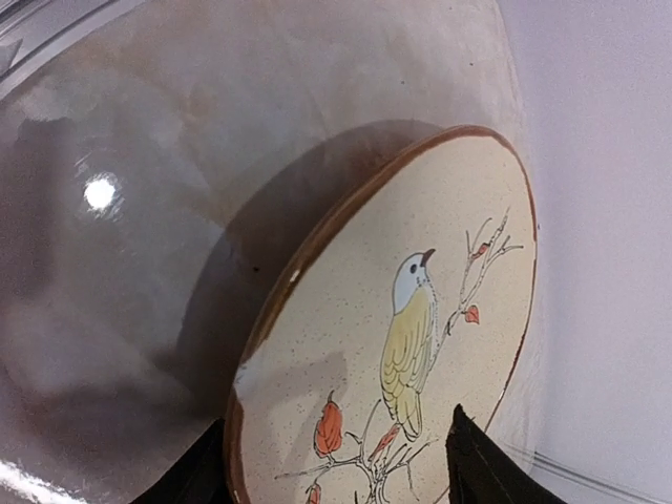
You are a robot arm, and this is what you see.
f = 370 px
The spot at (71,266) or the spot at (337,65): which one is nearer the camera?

the spot at (71,266)

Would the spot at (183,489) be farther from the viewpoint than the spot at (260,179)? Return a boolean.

false

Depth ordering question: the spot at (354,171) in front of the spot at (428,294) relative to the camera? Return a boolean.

true

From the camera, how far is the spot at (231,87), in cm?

8.5 centimeters

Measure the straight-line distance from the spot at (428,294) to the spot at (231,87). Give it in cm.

10.6 centimeters

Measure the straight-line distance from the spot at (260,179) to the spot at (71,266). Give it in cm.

5.3 centimeters

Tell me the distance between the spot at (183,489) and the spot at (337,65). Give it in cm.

12.1 centimeters

